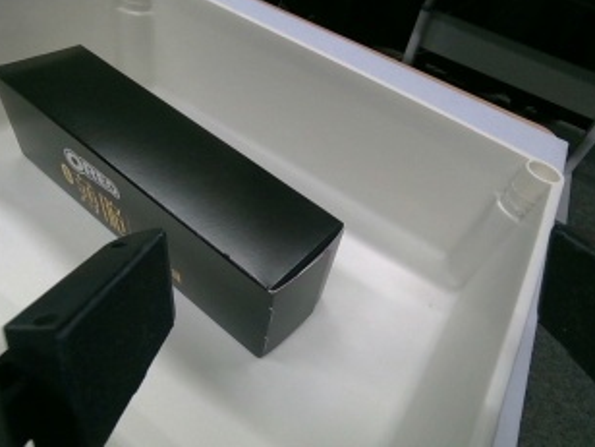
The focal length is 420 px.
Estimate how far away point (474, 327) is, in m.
0.165
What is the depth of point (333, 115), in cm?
25.1
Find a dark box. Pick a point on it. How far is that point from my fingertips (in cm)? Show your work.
Where the fingertips would meet: at (352, 247), depth ~ 11.2 cm
Dark box: at (153, 175), depth ~ 17.5 cm
Ahead = object depth - fingertip depth = 17.5 - 11.2 = 6.3 cm
Right of the fingertips ~ -7.8 cm
Down from the fingertips ~ -2.5 cm
Distance = sqrt(ahead**2 + right**2 + down**2) = sqrt(6.3**2 + (-7.8)**2 + (-2.5)**2) = 10.3 cm
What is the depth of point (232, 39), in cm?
26.2
